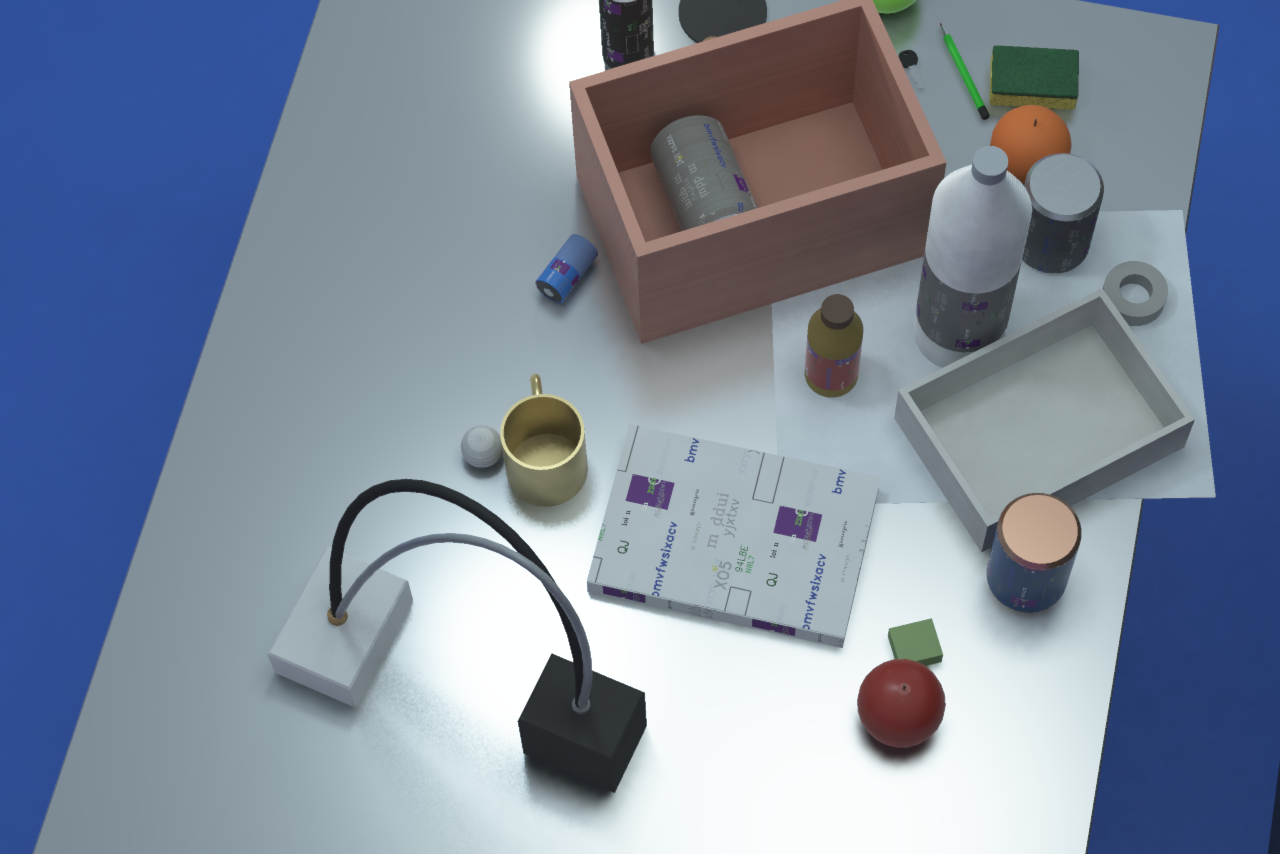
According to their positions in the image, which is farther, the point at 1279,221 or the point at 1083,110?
the point at 1279,221

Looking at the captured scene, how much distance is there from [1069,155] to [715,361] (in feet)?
1.271

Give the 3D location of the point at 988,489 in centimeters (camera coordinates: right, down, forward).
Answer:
(32.5, 5.8, 246.7)

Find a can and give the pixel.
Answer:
(1061, 212)

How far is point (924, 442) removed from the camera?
2449 millimetres

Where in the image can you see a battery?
[566, 268]

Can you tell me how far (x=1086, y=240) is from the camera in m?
2.526

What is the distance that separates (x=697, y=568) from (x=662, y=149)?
42.2 cm

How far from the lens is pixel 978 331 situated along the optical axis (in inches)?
96.55

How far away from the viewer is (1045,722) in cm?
236.9

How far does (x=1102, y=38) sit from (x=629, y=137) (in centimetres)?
50.5

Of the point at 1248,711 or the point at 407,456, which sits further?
the point at 1248,711

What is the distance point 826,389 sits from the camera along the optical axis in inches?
98.47

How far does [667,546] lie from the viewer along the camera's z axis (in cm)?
242.5

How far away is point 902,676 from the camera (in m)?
2.316

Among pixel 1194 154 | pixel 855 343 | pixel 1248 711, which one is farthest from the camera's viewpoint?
pixel 1248 711

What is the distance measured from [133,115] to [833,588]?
152.7cm

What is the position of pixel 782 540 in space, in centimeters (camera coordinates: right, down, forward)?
(13.1, 10.4, 242.5)

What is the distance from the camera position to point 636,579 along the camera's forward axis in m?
2.411
